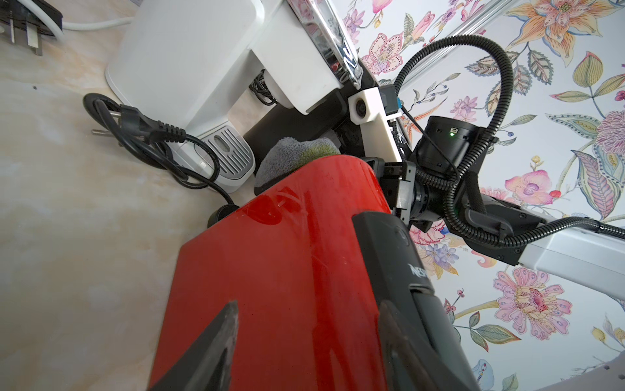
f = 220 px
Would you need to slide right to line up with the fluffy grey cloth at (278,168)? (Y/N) N
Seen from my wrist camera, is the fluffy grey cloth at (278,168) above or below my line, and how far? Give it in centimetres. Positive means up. 1.5
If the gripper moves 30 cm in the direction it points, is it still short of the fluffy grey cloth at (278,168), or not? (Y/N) N
